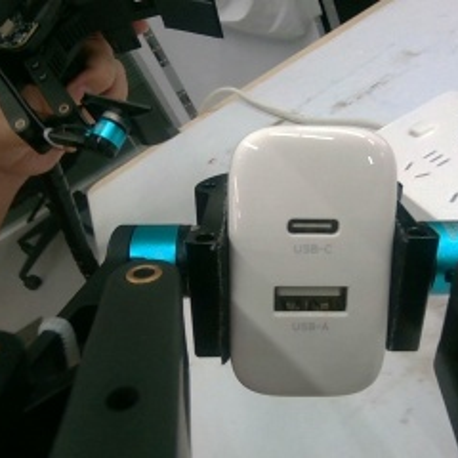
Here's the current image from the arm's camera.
Before I do anything, I need to know how wide the white charger is. No need to be exact.
0.03m
Give an estimate of the overall length of the white charger.
a. 0.03m
b. 0.06m
b
If I'm looking through this camera, how far away is the white charger?
a. 0.09m
b. 0.15m
c. 0.47m
d. 0.27m
a
